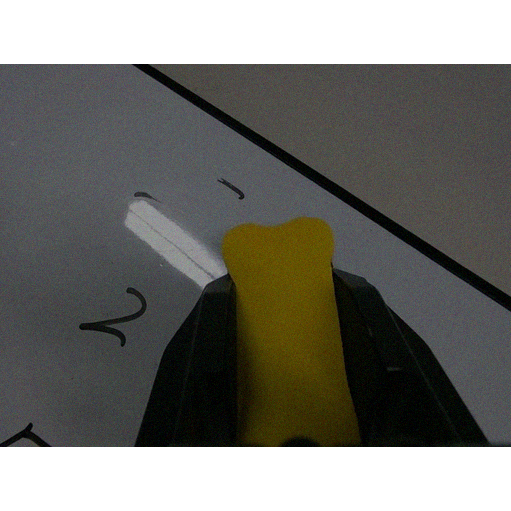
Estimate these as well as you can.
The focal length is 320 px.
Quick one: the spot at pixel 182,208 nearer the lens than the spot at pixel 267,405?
no
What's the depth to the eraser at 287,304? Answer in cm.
8.9
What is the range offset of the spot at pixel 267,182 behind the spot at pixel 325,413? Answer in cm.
5.1
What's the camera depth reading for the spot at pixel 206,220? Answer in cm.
12.1
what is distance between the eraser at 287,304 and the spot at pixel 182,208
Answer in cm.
5.9
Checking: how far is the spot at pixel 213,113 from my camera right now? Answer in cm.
13.4
